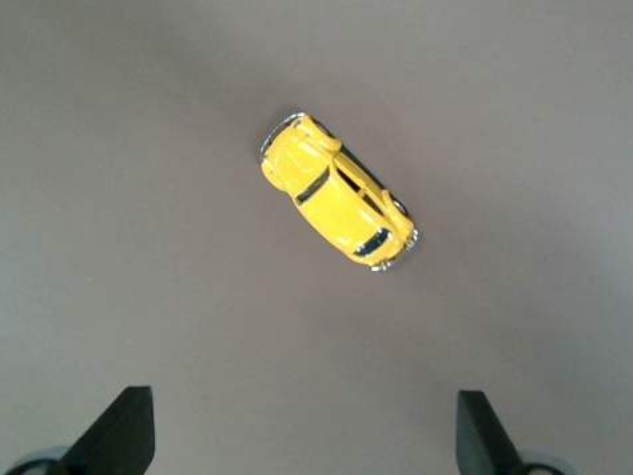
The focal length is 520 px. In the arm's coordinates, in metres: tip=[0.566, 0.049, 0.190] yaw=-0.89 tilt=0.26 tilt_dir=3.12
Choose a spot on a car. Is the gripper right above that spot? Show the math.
Car: at (306, 163)
Where the gripper would land: (366, 234)
Error right in the picture ≈ -0.036 m
Error up in the picture ≈ 0.041 m
Picture right, in the arm's axes = (cos(yaw), sin(yaw)) = (cos(-0.89), sin(-0.89)) = (0.629, -0.777)
Picture up, in the arm's axes = (-sin(yaw), cos(yaw)) = (0.777, 0.629)
Move = error right × picture right + error up × picture up = -0.036 × (0.629, -0.777) + 0.041 × (0.777, 0.629) = (0.009, 0.054) m
Goal = tip + move = (0.566, 0.049) + (0.009, 0.054) = (0.575, 0.103) m
Distance to move = √(0.009² + 0.054²) = 0.055 m
Lined up (within 0.02 m)? 0.055 ≥ 0.02, so no
